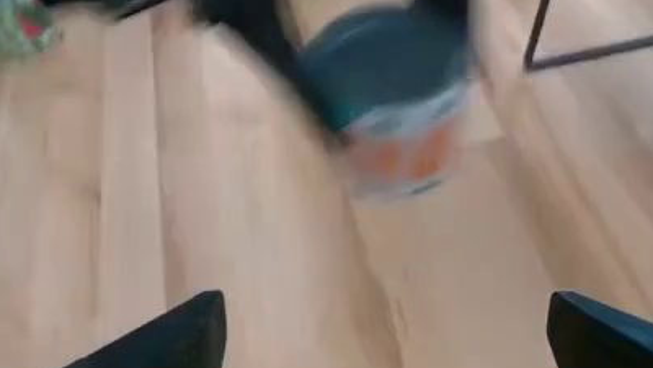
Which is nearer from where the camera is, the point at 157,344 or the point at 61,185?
the point at 157,344

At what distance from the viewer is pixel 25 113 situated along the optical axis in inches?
18.78

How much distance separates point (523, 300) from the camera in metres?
0.329

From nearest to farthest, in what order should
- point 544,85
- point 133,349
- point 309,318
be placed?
point 133,349
point 309,318
point 544,85

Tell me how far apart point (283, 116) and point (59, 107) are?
0.660 feet

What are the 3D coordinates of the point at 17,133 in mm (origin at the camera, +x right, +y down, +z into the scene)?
(-263, -42, 463)

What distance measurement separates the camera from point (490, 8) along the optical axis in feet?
1.688

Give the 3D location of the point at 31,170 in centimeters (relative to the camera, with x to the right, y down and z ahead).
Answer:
(-23.6, -1.0, 43.5)

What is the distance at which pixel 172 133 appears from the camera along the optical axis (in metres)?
0.447

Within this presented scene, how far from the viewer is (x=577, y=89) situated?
440 millimetres

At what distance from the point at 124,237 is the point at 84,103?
0.516 feet

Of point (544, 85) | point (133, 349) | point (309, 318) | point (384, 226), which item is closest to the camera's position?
point (133, 349)

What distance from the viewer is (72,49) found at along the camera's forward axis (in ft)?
1.729

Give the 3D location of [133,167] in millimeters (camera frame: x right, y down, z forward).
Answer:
(-152, -12, 427)

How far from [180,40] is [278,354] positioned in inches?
13.06

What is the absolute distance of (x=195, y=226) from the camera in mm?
386

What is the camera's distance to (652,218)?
0.358 meters

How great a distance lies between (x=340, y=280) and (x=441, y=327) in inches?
2.85

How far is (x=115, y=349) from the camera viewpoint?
0.254ft

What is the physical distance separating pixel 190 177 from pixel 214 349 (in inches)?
13.05

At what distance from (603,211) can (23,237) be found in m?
0.418

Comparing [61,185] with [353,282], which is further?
[61,185]

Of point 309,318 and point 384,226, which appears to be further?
point 384,226
